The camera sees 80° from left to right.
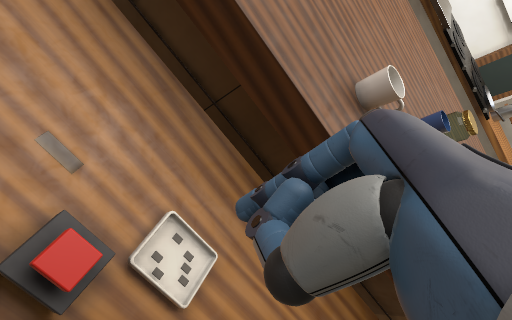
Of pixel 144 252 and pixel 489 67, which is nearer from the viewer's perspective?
pixel 144 252

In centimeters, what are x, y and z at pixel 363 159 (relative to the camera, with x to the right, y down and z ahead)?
(3.5, 0.0, 9.8)

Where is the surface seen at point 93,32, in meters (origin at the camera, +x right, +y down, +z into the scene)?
(-0.315, -0.247, 0.589)

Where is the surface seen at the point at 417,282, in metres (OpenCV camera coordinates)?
(0.033, 0.025, 0.062)

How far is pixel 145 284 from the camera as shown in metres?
0.530

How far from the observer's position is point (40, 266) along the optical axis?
0.368 m

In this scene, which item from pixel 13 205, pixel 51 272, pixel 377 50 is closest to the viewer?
pixel 51 272

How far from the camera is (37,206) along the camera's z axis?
1.498 ft

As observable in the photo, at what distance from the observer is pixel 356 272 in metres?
0.079

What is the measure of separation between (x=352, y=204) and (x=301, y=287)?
29 mm

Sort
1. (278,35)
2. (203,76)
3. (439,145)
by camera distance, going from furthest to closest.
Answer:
(203,76) → (278,35) → (439,145)

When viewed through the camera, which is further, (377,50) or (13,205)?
(377,50)

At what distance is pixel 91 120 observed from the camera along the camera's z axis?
1.781 feet

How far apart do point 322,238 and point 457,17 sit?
4031 mm

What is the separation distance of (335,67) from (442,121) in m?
0.452

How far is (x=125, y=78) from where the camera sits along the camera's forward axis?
23.96 inches

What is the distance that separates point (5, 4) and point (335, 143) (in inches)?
24.96

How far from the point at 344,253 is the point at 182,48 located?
0.778 m

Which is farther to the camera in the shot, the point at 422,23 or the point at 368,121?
the point at 422,23

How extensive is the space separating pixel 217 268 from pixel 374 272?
599mm

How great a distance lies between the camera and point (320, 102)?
0.643m

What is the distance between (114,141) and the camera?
0.560m

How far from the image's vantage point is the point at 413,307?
63 millimetres
